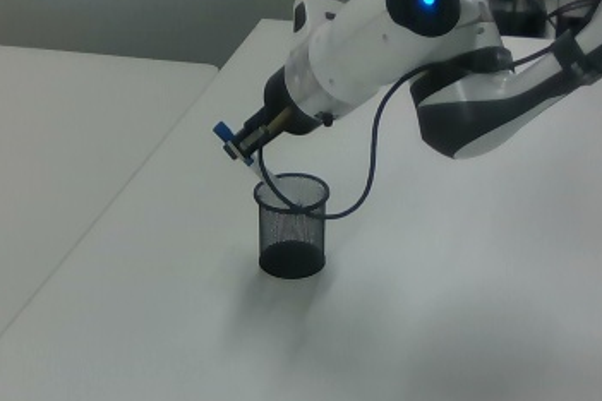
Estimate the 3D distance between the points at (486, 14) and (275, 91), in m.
0.221
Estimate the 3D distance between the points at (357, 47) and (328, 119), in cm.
10.8
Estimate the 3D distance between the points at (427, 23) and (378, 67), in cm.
6.3
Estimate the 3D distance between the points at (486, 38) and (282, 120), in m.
0.222
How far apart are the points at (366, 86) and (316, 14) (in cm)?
10.8
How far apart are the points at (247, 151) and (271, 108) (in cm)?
5.5
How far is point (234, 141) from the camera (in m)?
1.127
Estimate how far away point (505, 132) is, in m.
0.994
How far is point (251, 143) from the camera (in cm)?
112.6
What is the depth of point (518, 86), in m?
0.965
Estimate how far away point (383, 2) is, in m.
0.924
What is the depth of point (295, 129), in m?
1.103
